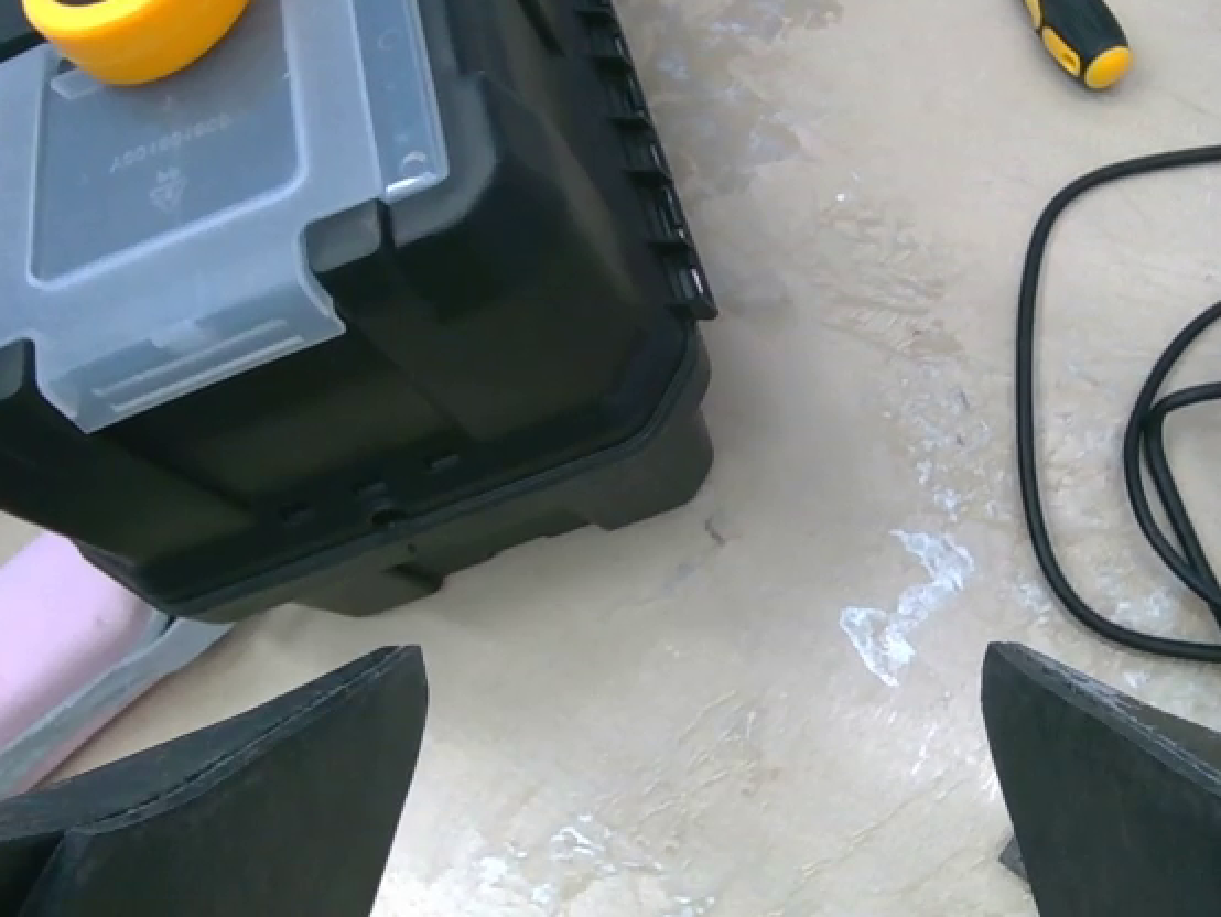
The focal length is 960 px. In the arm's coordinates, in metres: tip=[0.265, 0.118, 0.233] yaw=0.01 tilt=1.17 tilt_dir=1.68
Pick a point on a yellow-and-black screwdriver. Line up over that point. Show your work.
Yellow-and-black screwdriver: pixel (1083, 36)
Spot straight below the gripper: (843, 745)
Gap right in the picture: about 0.124 m
Gap up in the picture: about 0.285 m
Picture right, in the arm's axes = (cos(yaw), sin(yaw)) = (cos(0.01), sin(0.01)) = (1.000, 0.010)
Picture up, in the arm's axes = (-sin(yaw), cos(yaw)) = (-0.010, 1.000)
Move = gap right * picture right + gap up * picture up = 0.124 * (1.000, 0.010) + 0.285 * (-0.010, 1.000) = (0.121, 0.286) m
Goal = tip + move = (0.265, 0.118) + (0.121, 0.286) = (0.386, 0.404) m
Length of the move = sqrt(0.121^2 + 0.286^2) = 0.311 m
Lined up before moving (within 0.02 m)? 0.311 >= 0.02, so no
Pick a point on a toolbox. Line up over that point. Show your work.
Toolbox: pixel (289, 344)
Spot straight below the gripper: (843, 745)
Gap right in the picture: about -0.107 m
Gap up in the picture: about 0.078 m
Picture right, in the arm's axes = (cos(yaw), sin(yaw)) = (cos(0.01), sin(0.01)) = (1.000, 0.010)
Picture up, in the arm's axes = (-sin(yaw), cos(yaw)) = (-0.010, 1.000)
Move = gap right * picture right + gap up * picture up = -0.107 * (1.000, 0.010) + 0.078 * (-0.010, 1.000) = (-0.108, 0.077) m
Goal = tip + move = (0.265, 0.118) + (-0.108, 0.077) = (0.157, 0.195) m
Length of the move = sqrt((-0.108)^2 + 0.077^2) = 0.133 m
Lined up before moving (within 0.02 m)? 0.133 >= 0.02, so no
